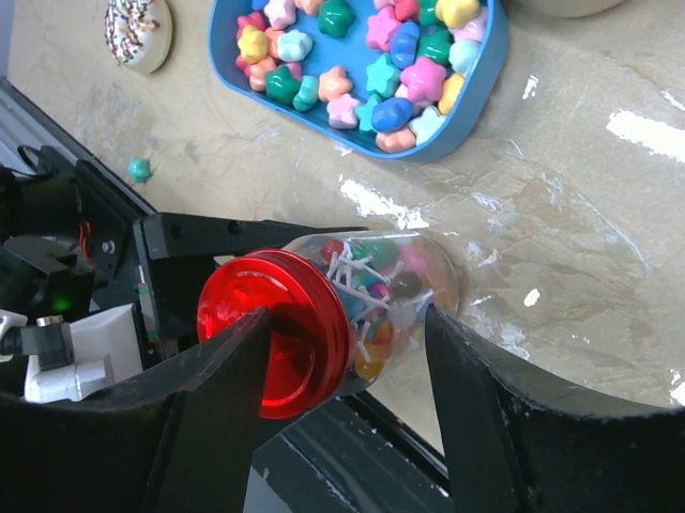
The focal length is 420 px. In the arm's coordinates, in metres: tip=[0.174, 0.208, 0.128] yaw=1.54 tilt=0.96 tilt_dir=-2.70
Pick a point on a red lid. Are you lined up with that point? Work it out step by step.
Red lid: at (276, 280)
Spot straight below the gripper: (346, 313)
Gap right in the image ≈ -0.019 m
Gap up in the image ≈ 0.011 m
Image right, in the arm's axes = (cos(yaw), sin(yaw)) = (cos(1.54), sin(1.54)) = (0.031, 1.000)
Image up, in the arm's axes = (-sin(yaw), cos(yaw)) = (-1.000, 0.031)
Move = gap right × image right + gap up × image up = -0.019 × (0.031, 1.000) + 0.011 × (-1.000, 0.031) = (-0.012, -0.019) m
Goal = tip + move = (0.174, 0.208) + (-0.012, -0.019) = (0.162, 0.189) m
Length of the move = √((-0.012)² + (-0.019)²) = 0.022 m
Lined up (within 0.02 m)? 0.022 ≥ 0.02, so no
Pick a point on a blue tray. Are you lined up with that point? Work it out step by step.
Blue tray: at (348, 52)
Spot straight below the gripper: (346, 313)
Gap right in the image ≈ -0.068 m
Gap up in the image ≈ 0.144 m
Image right, in the arm's axes = (cos(yaw), sin(yaw)) = (cos(1.54), sin(1.54)) = (0.031, 1.000)
Image up, in the arm's axes = (-sin(yaw), cos(yaw)) = (-1.000, 0.031)
Move = gap right × image right + gap up × image up = -0.068 × (0.031, 1.000) + 0.144 × (-1.000, 0.031) = (-0.146, -0.064) m
Goal = tip + move = (0.174, 0.208) + (-0.146, -0.064) = (0.028, 0.144) m
Length of the move = √((-0.146)² + (-0.064)²) = 0.159 m
Lined up (within 0.02 m)? 0.159 ≥ 0.02, so no
